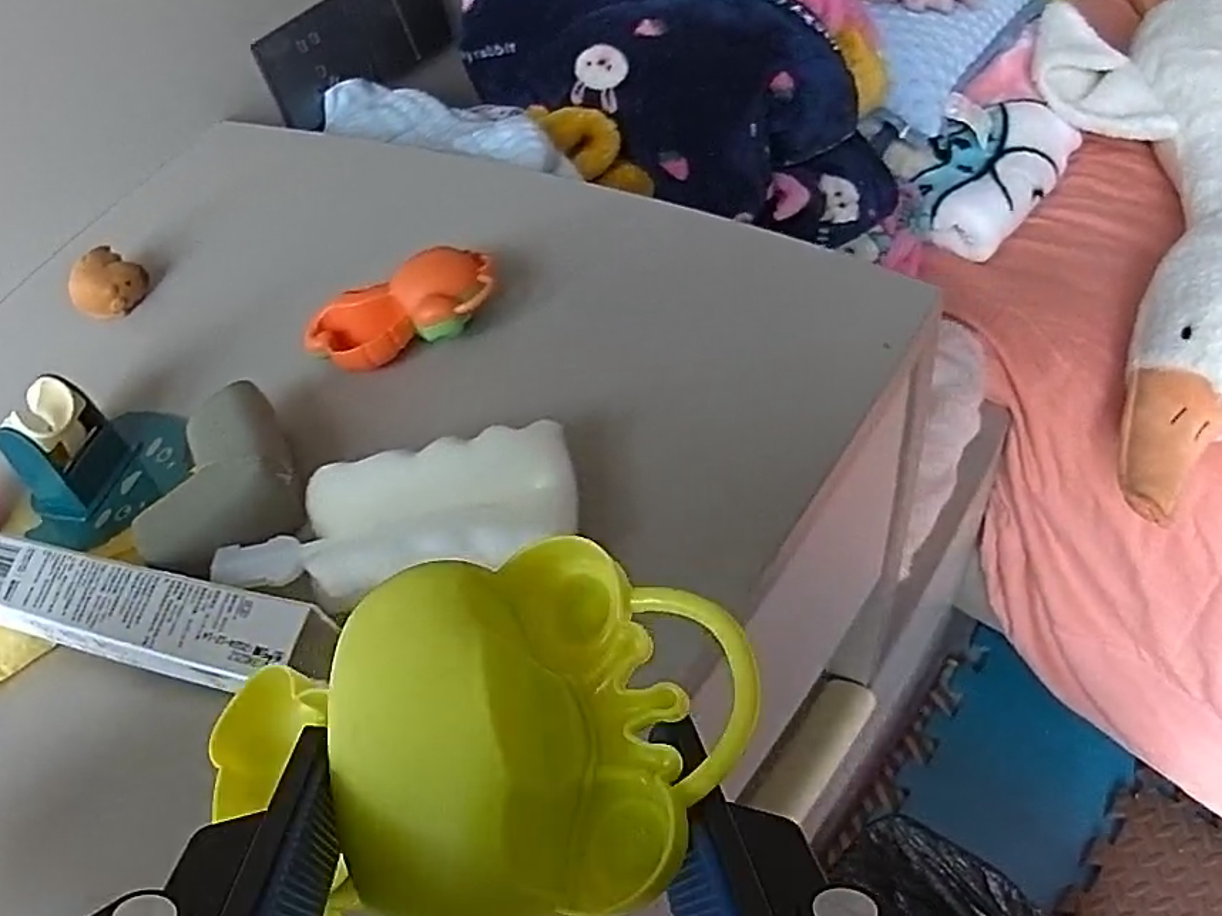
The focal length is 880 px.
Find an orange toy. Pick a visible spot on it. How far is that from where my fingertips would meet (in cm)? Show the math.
Where the fingertips would meet: at (503, 770), depth ≈ 12.9 cm
Orange toy: at (436, 288), depth ≈ 31.5 cm
Ahead = object depth - fingertip depth = 31.5 - 12.9 = 18.6 cm
Right of the fingertips ≈ -2.3 cm
Down from the fingertips ≈ -12.5 cm
Straight-line distance = √(ahead² + right² + down²) = √(18.6² + (-2.3)² + (-12.5)²) = 22.5 cm
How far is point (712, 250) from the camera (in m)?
0.326
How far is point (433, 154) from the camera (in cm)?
42.9
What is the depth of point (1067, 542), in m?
0.634
